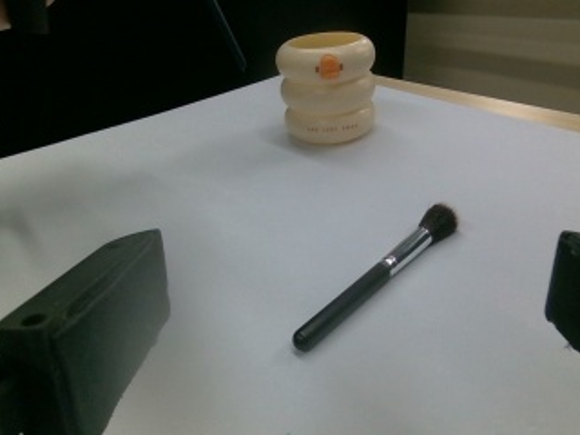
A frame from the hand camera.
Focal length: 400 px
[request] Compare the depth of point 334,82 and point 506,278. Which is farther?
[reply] point 334,82
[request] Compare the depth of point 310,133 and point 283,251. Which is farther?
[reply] point 310,133
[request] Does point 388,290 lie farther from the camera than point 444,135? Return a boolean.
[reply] false
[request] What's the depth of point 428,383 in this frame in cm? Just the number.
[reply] 18
